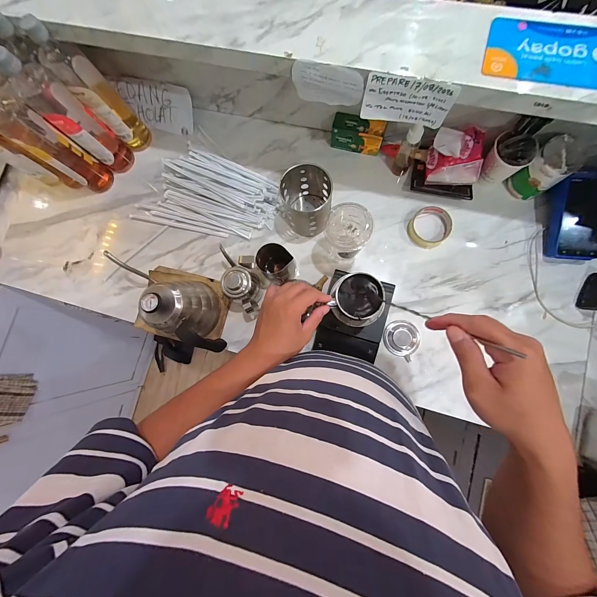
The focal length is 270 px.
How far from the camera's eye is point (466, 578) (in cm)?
15.7

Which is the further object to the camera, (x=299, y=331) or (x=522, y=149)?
(x=522, y=149)

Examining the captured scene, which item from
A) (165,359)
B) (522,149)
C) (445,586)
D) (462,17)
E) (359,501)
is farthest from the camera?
(165,359)

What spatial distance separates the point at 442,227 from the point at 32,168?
970 mm

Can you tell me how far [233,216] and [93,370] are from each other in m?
0.947

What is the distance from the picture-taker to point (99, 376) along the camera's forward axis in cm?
112.1

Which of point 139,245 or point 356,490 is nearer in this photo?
point 356,490

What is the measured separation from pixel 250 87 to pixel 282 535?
749mm

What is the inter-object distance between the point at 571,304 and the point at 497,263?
15.9 cm

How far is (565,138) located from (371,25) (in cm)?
39.9

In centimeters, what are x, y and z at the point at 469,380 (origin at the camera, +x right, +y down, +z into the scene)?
(16.2, 7.8, 25.4)

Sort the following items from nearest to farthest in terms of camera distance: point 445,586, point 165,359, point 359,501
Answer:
point 445,586 → point 359,501 → point 165,359

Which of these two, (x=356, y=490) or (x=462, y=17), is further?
(x=462, y=17)

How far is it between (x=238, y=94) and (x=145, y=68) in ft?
0.715

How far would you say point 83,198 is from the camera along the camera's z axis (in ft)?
2.241

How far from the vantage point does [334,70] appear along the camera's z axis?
15.35 inches

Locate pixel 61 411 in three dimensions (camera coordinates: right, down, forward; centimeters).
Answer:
(-87.1, 41.4, 98.3)

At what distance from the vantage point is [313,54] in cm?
39.0

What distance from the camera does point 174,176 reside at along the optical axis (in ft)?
2.096

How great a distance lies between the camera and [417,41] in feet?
1.243

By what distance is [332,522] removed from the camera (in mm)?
170

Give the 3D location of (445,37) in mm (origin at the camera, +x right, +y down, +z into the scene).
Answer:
(205, -365, 374)

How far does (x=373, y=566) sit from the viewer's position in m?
0.151
